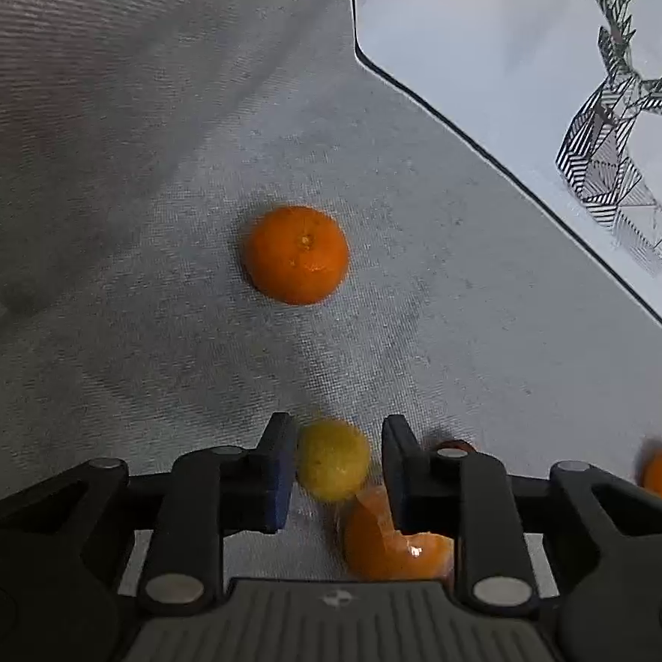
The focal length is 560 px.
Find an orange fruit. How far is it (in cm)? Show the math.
Location: (293, 256)
Endpoints: (246, 236), (345, 272)
Size in the image = √((345 − 246)² + (272 − 236)²) = 105 px
Actual size ≈ 3.9 cm
Distance from the camera = focal length × actual size ÷ size in the image = 560 × 3.9 ÷ 105 = 20.8 cm
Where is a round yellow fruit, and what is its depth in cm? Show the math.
Location: (335, 452)
Endpoints: (331, 502), (335, 419)
Size in the image = √((335 − 331)² + (502 − 419)²) = 83 px
Actual size ≈ 2.9 cm
Distance from the camera = focal length × actual size ÷ size in the image = 560 × 2.9 ÷ 83 = 19.6 cm
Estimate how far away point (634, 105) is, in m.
0.33
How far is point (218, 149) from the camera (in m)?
0.22
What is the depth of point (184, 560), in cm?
6.7
